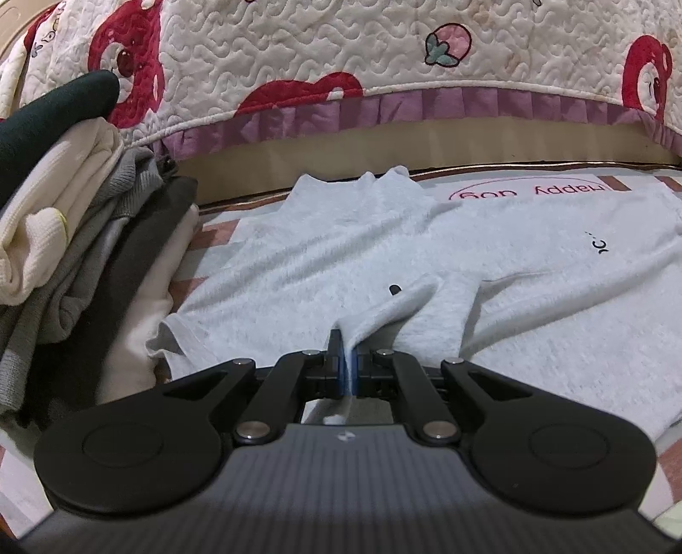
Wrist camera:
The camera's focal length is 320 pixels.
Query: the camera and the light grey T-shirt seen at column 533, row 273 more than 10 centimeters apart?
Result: yes
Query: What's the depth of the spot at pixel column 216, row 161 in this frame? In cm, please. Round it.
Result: 43 centimeters
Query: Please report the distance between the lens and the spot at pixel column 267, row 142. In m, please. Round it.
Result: 0.42 meters
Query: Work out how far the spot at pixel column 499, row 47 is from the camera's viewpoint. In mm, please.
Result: 332 millimeters
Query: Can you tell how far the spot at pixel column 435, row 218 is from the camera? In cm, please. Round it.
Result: 38 centimeters
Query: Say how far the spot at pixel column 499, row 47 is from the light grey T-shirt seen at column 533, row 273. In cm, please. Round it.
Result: 33 centimeters
